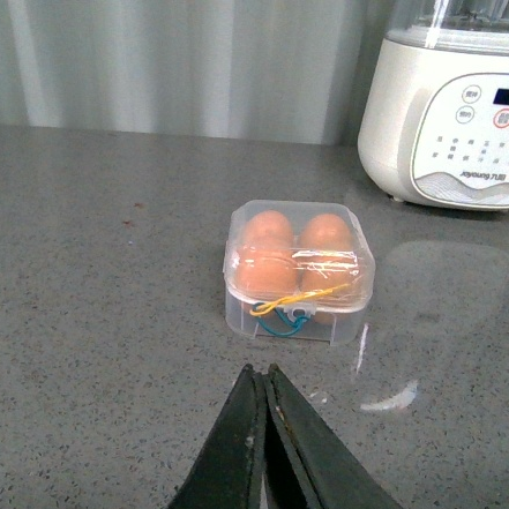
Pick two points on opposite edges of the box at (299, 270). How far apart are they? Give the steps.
Actual size ≈ 9.9 cm
Edge pixels: (224, 265), (373, 276)
Apparent size = sqrt((373 - 224)^2 + (276 - 265)^2) = 149 px
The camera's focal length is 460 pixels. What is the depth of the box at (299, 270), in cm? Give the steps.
Depth = focal length * actual size / apparent size = 460 * 9.9 / 149 = 30.6 cm
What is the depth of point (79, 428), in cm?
25.0
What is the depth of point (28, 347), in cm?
30.3
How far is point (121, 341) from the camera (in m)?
0.314
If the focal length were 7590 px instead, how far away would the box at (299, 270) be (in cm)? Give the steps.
Depth = focal length * actual size / apparent size = 7590 * 9.9 / 149 = 504.3 cm
